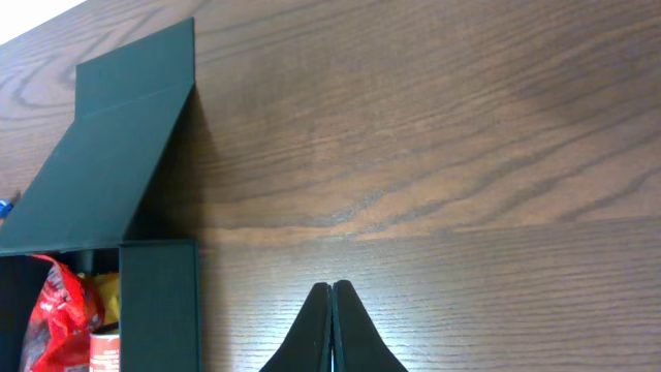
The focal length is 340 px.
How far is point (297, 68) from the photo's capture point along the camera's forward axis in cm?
30.7

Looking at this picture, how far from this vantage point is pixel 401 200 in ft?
0.847

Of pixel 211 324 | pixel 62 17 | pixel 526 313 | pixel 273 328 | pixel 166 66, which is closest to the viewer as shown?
pixel 526 313

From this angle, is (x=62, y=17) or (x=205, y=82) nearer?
(x=205, y=82)

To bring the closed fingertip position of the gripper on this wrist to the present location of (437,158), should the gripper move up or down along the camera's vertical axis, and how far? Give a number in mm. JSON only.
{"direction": "up", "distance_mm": 54}

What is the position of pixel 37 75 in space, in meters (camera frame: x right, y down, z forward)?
(-0.411, -0.154, 0.471)

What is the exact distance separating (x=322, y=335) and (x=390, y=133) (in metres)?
0.220

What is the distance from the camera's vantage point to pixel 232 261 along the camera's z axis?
311 millimetres

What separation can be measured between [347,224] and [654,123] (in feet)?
0.685

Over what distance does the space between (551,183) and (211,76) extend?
317 mm

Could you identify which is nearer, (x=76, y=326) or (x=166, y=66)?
(x=76, y=326)

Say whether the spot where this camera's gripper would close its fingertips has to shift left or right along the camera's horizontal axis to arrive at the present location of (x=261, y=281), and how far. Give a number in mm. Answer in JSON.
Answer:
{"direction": "left", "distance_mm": 58}

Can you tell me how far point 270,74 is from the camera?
318 mm

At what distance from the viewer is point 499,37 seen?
0.798ft

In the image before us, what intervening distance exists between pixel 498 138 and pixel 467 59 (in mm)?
65

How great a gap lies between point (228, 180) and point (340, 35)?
168mm

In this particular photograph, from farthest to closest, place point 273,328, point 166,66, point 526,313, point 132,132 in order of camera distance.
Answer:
1. point 166,66
2. point 132,132
3. point 273,328
4. point 526,313

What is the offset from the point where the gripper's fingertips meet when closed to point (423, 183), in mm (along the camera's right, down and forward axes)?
(73, -36, 158)

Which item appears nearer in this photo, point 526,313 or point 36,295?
point 526,313

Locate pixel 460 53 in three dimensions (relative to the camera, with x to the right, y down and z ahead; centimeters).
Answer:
(10.1, -9.9, 25.3)

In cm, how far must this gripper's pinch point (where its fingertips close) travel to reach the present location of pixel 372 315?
17.9

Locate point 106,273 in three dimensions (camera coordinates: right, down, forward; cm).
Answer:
(-24.5, 9.9, 36.9)

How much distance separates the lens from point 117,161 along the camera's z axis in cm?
32.1

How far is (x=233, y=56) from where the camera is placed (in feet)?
1.107

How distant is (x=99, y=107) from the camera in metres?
0.407

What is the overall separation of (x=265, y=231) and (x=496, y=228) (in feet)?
0.611

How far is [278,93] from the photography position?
31.2cm
